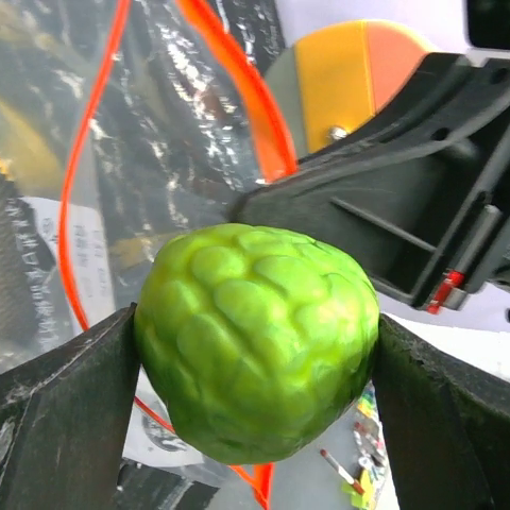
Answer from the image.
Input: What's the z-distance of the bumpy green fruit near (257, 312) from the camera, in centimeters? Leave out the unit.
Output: 10.9
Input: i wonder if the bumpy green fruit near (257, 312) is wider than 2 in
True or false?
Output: true
